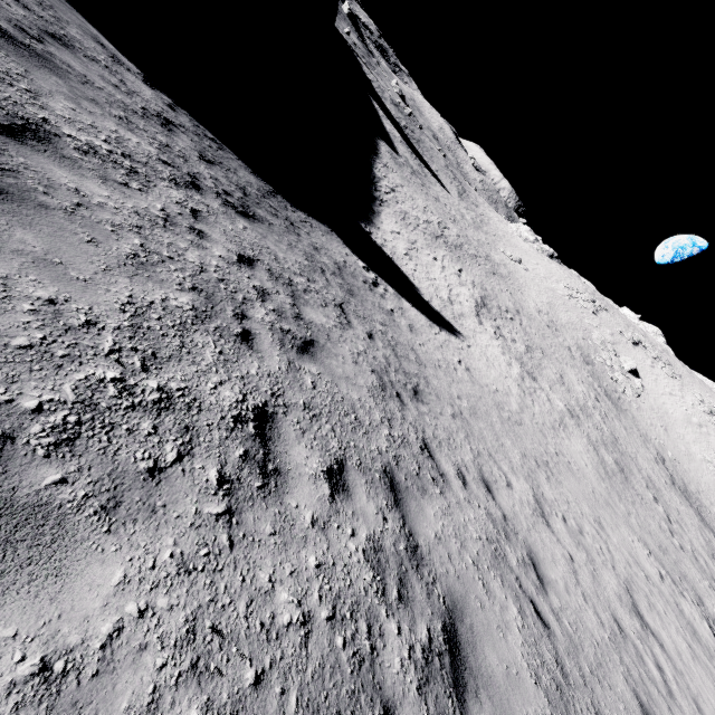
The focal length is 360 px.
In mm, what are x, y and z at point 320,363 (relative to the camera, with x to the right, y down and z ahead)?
(-597, 98, 5699)

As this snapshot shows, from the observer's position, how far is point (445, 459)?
718 centimetres

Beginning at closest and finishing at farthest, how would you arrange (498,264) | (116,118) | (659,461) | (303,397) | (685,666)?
1. (303,397)
2. (116,118)
3. (685,666)
4. (659,461)
5. (498,264)

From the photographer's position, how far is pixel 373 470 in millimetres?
4652

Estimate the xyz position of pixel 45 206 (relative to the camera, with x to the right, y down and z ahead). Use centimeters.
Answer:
(-284, -138, 325)

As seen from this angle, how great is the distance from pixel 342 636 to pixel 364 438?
2646 mm

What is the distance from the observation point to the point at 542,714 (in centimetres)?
373

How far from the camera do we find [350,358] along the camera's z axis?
23.1 feet

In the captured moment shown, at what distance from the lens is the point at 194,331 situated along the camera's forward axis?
3.75m

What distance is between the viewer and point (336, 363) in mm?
6266

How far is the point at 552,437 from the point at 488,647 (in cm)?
1580

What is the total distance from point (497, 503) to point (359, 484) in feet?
15.9

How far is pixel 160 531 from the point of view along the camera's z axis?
2.14 meters

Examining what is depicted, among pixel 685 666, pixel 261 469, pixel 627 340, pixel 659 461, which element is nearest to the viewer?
pixel 261 469

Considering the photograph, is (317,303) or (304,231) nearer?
(317,303)

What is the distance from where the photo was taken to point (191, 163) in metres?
7.59

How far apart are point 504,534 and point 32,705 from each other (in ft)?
22.6

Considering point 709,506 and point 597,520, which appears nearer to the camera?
point 597,520

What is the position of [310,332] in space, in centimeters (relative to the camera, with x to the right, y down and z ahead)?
(-84, -44, 630)

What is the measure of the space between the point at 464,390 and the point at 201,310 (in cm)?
1099

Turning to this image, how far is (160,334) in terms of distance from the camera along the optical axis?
10.9 ft

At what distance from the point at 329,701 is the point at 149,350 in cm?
285
